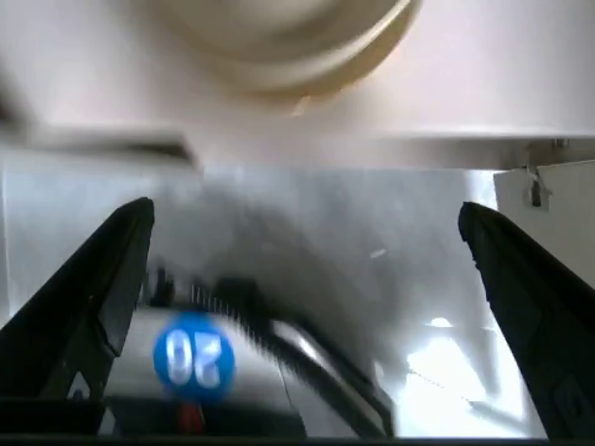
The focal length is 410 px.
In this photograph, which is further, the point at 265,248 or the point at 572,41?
the point at 265,248

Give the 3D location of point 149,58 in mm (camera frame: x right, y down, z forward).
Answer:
(-79, -88, 212)

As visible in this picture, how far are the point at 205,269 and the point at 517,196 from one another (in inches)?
19.22

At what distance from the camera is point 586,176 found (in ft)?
1.112

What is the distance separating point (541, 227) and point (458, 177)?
23.2 centimetres

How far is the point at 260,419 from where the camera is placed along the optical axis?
46.3 centimetres

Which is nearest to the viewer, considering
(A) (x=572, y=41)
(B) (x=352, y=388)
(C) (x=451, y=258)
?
(A) (x=572, y=41)

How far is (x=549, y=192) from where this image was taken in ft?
1.310

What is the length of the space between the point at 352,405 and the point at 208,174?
0.430 m

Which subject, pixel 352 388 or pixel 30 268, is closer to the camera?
pixel 352 388

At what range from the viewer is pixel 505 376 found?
0.645 meters

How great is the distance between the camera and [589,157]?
0.333 m

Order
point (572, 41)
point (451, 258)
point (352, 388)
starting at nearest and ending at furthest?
1. point (572, 41)
2. point (352, 388)
3. point (451, 258)

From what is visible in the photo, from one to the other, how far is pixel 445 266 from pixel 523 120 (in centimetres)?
48.8

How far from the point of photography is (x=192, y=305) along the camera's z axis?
47.2 centimetres

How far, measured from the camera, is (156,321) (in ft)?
1.540

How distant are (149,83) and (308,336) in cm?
32.4

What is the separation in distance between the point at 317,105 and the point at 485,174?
0.520 meters

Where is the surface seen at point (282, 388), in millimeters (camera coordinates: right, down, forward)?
(-18, 185, 453)

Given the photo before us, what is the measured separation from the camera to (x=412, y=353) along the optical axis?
0.666 metres

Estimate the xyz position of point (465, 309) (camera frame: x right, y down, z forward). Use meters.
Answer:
(0.264, 0.136, 0.650)

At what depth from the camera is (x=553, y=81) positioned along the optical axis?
19.1 centimetres

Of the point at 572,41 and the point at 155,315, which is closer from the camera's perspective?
the point at 572,41
